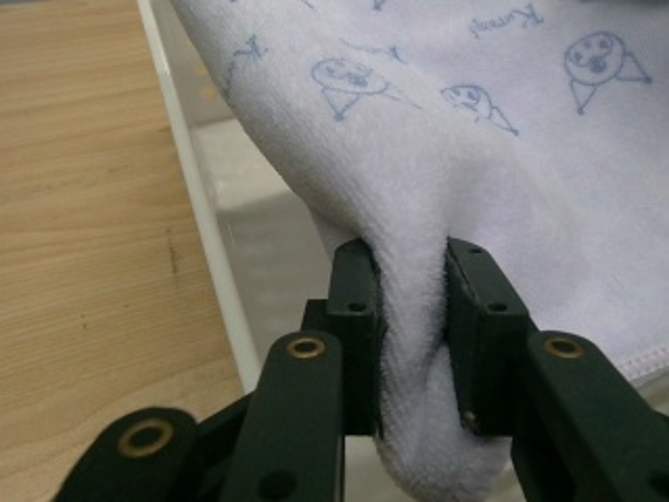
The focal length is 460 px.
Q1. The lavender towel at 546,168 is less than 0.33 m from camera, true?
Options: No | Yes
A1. Yes

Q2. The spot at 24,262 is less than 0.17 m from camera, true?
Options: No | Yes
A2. No

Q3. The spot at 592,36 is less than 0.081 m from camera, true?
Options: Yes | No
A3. No

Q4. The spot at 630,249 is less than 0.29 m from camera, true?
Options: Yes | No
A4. Yes

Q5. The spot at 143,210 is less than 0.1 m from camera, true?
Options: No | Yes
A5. No

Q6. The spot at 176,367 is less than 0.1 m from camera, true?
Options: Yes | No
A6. No

